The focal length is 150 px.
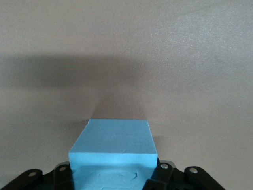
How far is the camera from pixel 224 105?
0.153 meters

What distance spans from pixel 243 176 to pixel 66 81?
22.3 centimetres

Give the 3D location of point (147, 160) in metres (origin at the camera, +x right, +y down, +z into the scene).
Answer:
(0.014, 0.046, 0.108)

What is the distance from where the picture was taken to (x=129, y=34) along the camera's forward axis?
0.450 ft

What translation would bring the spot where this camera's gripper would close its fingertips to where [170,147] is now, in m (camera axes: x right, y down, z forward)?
(0.058, -0.003, 0.004)

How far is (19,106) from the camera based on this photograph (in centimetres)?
15.8

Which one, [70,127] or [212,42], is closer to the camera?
[212,42]

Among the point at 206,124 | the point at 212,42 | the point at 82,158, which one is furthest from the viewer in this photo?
the point at 206,124

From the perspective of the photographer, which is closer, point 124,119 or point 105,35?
point 105,35

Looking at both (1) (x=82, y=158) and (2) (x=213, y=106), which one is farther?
(2) (x=213, y=106)

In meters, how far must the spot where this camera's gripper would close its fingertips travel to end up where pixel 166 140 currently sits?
0.054

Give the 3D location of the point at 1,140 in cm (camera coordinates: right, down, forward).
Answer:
(-14.1, 5.0, 17.0)

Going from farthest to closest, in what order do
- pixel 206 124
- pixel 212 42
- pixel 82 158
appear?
pixel 206 124
pixel 212 42
pixel 82 158

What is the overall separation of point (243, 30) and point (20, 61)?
0.208m

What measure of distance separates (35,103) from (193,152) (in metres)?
0.177

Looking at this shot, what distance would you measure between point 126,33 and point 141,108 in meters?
0.073

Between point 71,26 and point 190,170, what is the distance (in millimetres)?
151

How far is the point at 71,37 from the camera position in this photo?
0.139 meters

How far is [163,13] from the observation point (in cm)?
13.2

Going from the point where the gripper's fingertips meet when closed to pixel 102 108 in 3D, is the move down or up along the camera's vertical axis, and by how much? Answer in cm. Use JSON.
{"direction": "up", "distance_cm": 4.6}

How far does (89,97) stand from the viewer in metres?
0.154

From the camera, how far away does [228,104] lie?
0.502 ft

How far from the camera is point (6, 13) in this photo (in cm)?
13.5

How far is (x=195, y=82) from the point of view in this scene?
5.82 inches

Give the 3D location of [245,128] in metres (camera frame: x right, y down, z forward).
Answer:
(0.124, 0.035, 0.160)

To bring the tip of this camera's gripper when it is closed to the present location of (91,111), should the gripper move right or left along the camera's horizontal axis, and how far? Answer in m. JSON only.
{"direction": "left", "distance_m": 0.027}

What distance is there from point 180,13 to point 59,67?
121mm
